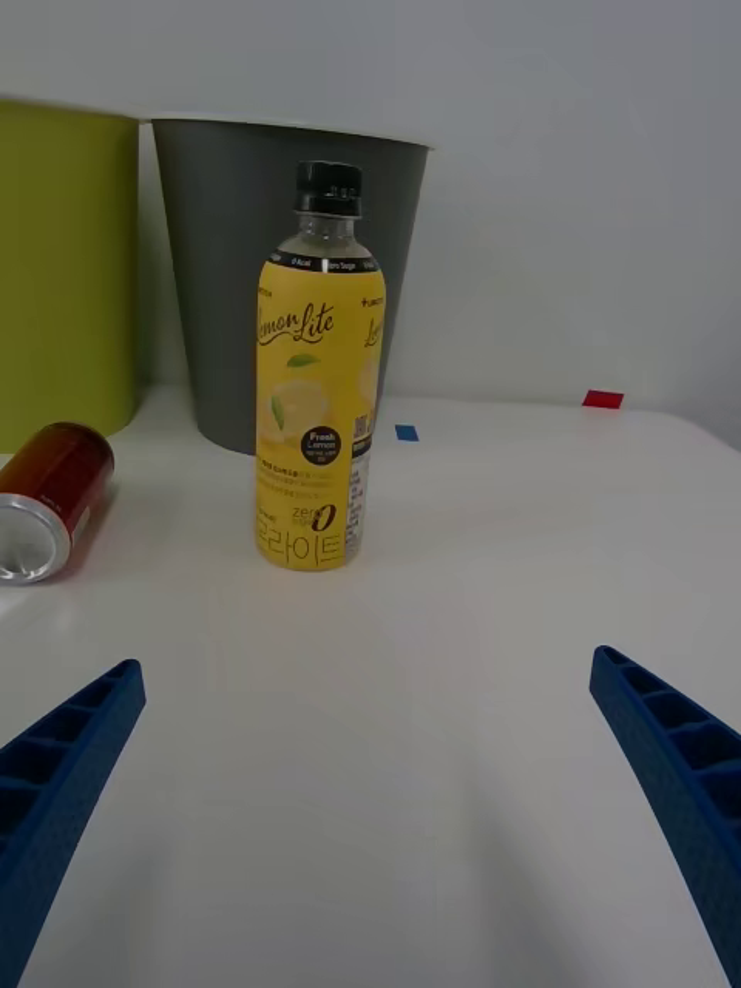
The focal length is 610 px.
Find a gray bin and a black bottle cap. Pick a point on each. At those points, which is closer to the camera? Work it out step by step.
Gray bin: at (223, 201), depth ≈ 38.0 cm
Black bottle cap: at (315, 187), depth ≈ 26.7 cm
Compare the depths: 26.7 < 38.0
Closer to the camera: black bottle cap
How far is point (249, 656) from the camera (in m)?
0.284
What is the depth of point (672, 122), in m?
0.537
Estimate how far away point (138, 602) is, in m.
0.311
